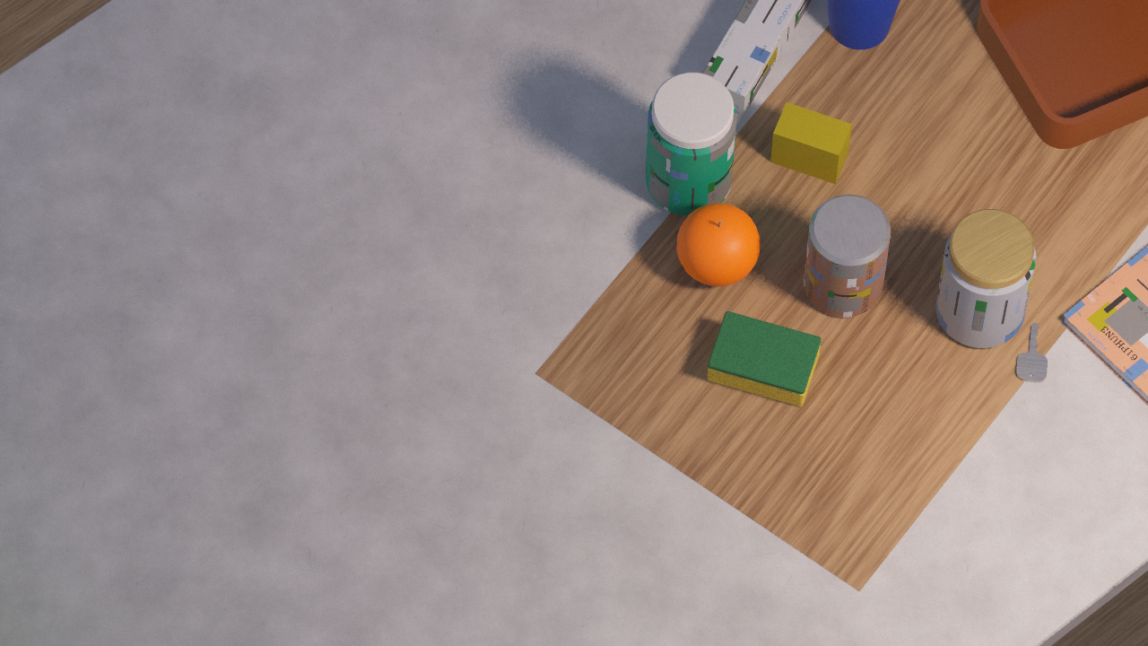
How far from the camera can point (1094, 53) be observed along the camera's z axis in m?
4.338

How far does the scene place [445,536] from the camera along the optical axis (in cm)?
410.4

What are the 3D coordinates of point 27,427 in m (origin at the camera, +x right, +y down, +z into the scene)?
(-0.499, 0.095, 4.152)

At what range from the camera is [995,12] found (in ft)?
14.301

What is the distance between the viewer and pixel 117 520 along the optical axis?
4110 mm

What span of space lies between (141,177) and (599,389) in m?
0.484

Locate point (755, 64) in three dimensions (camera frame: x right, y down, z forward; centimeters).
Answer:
(17.1, -24.4, 429.0)

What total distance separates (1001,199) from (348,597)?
0.729 metres

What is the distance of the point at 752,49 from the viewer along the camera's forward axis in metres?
4.297

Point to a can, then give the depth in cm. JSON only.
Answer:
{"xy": [847, 256], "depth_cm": 411.4}

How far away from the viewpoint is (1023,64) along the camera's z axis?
4.332 meters

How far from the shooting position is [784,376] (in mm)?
4145

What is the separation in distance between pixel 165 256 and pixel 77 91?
0.199 meters

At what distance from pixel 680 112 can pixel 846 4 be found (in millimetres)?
219

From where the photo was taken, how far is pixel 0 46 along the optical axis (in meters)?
5.411

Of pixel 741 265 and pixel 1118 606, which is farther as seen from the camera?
pixel 1118 606

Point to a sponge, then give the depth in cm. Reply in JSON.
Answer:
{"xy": [763, 358], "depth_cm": 415.3}

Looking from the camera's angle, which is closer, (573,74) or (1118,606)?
(573,74)
